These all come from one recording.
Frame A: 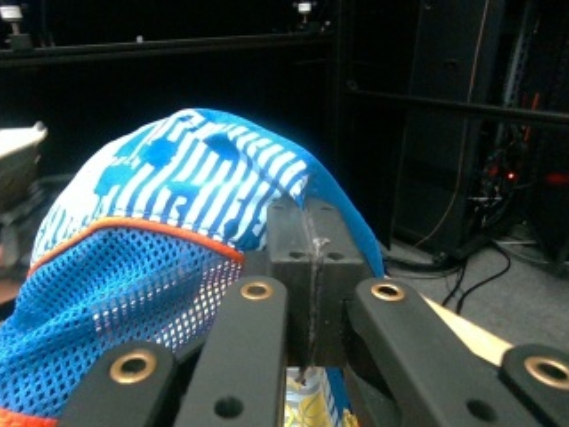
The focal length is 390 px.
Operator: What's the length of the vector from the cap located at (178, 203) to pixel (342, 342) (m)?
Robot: About 0.07 m.
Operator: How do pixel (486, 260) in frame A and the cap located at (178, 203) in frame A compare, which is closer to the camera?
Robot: The cap located at (178, 203) in frame A.
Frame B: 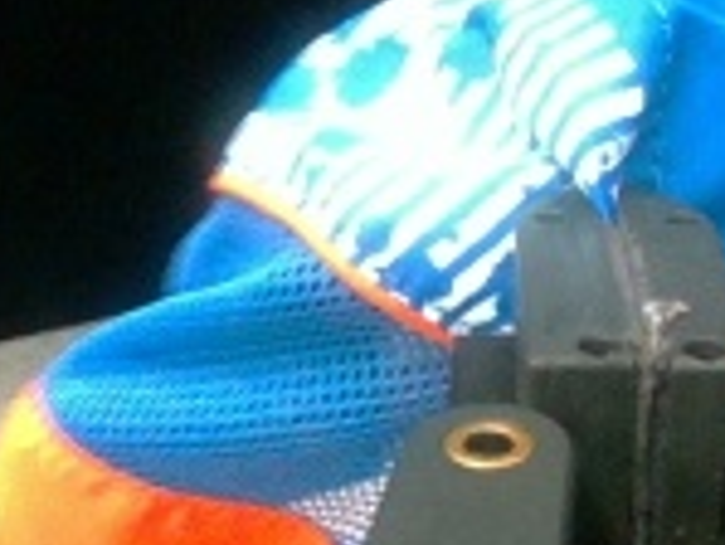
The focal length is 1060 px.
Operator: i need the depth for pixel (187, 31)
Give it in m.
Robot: About 1.15 m.
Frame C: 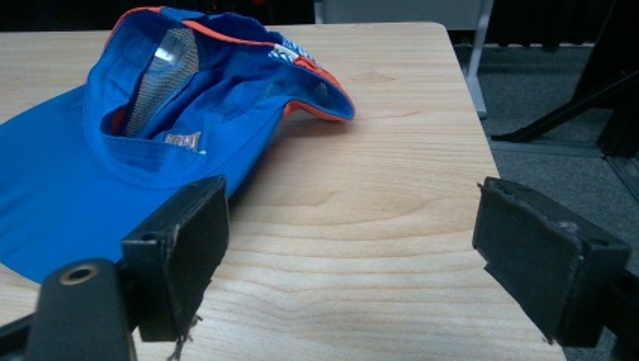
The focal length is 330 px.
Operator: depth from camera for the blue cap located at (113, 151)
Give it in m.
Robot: About 0.20 m.
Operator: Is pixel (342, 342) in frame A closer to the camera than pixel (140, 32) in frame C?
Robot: Yep.
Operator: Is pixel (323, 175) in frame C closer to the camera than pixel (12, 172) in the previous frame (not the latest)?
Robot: Yep.
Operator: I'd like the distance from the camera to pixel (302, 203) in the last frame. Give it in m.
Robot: About 0.18 m.
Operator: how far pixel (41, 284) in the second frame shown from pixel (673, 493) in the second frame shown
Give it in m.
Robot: About 1.29 m.
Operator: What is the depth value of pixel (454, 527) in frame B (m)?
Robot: About 0.07 m.
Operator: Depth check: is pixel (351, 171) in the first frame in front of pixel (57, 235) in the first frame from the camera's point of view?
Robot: Nope.
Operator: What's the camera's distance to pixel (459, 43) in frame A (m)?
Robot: About 1.29 m.
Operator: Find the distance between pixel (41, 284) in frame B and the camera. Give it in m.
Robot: About 1.31 m.
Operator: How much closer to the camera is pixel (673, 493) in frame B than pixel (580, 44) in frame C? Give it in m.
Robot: 1.73 m.
